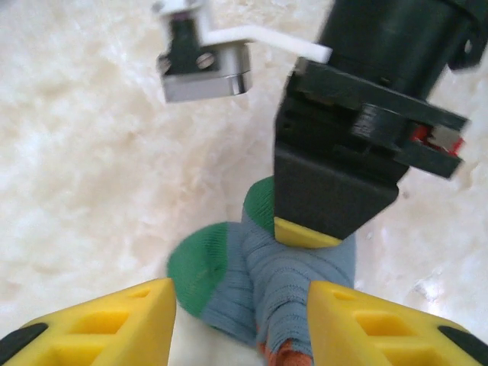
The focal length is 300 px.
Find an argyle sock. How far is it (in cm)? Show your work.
Position in the image: (207, 271)
Edges: (200, 230), (219, 329)
Size in the image = sqrt((219 - 200)^2 + (329 - 230)^2) = 101 px
Actual size: about 6.4 cm
Distance = focal length * actual size / size in the image = 300 * 6.4 / 101 = 19.0 cm
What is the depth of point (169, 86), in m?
0.138
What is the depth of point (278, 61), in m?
0.337
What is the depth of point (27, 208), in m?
0.248
